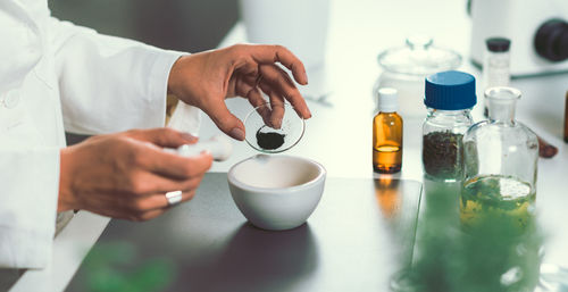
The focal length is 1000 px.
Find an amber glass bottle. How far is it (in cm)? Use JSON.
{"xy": [387, 134], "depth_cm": 120.8}
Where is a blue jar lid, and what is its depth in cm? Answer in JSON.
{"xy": [450, 91], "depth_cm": 109.0}
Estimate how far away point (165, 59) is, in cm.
122.1
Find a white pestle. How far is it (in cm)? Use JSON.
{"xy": [210, 146], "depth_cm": 94.1}
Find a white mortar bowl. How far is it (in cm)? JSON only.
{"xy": [276, 190], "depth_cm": 100.8}
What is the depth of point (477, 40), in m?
1.593
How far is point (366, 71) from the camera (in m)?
1.632
